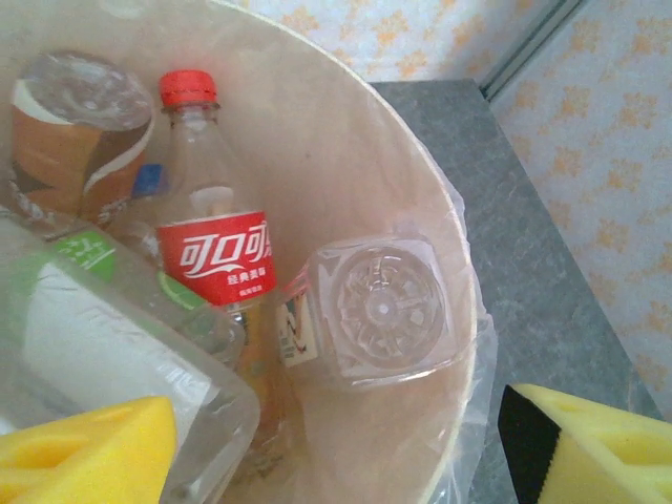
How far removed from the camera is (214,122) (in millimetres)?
236

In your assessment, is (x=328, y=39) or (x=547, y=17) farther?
(x=547, y=17)

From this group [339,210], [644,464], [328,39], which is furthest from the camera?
[328,39]

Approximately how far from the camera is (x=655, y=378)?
0.635 m

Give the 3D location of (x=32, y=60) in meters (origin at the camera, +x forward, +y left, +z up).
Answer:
(0.190, 0.139, 0.090)

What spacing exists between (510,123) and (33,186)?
0.773m

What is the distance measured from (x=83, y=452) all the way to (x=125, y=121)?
0.171 metres

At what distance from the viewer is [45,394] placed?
0.134 metres

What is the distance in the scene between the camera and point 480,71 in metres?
0.739

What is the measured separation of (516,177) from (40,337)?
69.2 centimetres

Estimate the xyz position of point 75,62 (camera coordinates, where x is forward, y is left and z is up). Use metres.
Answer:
(0.198, 0.124, 0.092)

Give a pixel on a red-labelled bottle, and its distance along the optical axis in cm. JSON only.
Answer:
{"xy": [215, 257], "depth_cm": 21.5}

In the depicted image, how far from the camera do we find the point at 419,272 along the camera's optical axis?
17.5cm

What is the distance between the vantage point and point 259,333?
238 mm

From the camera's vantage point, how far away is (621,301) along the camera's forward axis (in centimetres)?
65.7

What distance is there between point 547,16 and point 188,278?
70.3 centimetres

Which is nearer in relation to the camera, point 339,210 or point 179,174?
point 179,174

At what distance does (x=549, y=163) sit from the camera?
717 mm
